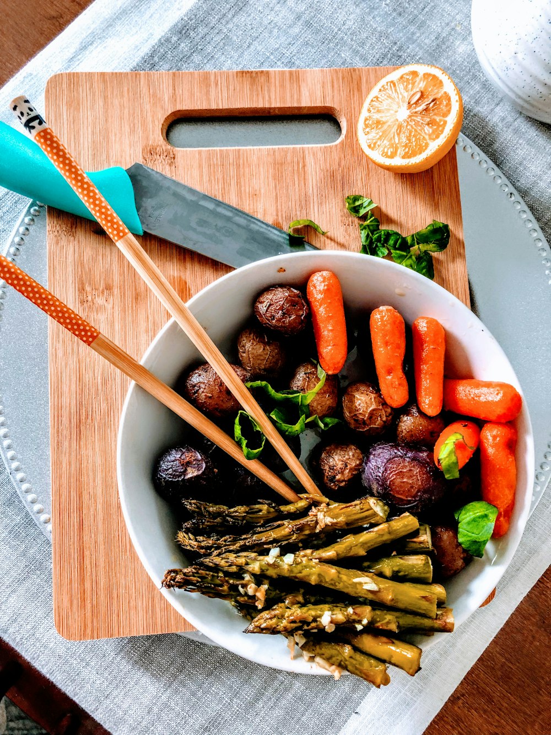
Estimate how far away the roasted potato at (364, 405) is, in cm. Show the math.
Edge pixels: (367, 382), (367, 435)
True span ≈ 2.8 cm
Apparent span = 435 - 382 = 53 px
Focal length ≈ 690 px
Depth = focal length * true span / apparent span = 690 * 2.8 / 53 = 36.5 cm
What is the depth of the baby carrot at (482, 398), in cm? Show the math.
Edge pixels: (443, 396), (521, 405)
True span ≈ 4.1 cm
Apparent span = sqrt((521 - 443)^2 + (405 - 396)^2) = 79 px
Depth = focal length * true span / apparent span = 690 * 4.1 / 79 = 35.8 cm
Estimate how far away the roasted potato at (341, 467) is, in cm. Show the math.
Edge pixels: (335, 443), (335, 490)
True span ≈ 2.5 cm
Apparent span = 490 - 443 = 47 px
Depth = focal length * true span / apparent span = 690 * 2.5 / 47 = 36.7 cm
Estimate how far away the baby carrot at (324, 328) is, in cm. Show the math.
Edge pixels: (318, 271), (337, 373)
True span ≈ 5.5 cm
Apparent span = sqrt((337 - 318)^2 + (373 - 271)^2) = 104 px
Depth = focal length * true span / apparent span = 690 * 5.5 / 104 = 36.5 cm
